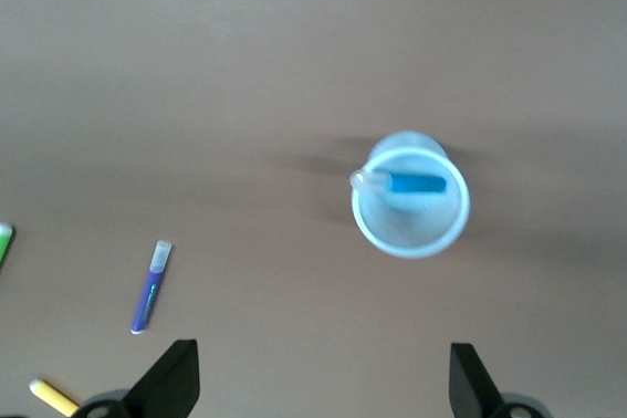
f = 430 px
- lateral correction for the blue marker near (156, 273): left
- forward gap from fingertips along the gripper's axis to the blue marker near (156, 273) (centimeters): 32.1
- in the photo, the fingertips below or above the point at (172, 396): above
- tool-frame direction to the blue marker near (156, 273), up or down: down
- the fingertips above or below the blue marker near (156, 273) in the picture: below
